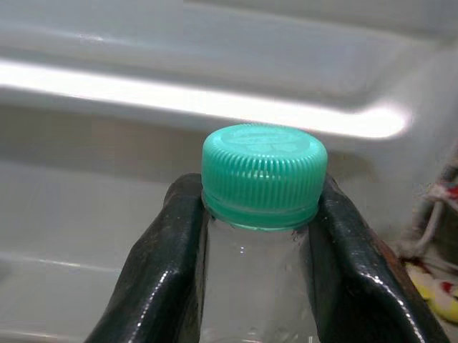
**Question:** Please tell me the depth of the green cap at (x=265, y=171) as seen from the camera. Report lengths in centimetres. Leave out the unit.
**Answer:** 6.3

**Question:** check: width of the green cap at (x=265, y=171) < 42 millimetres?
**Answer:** yes

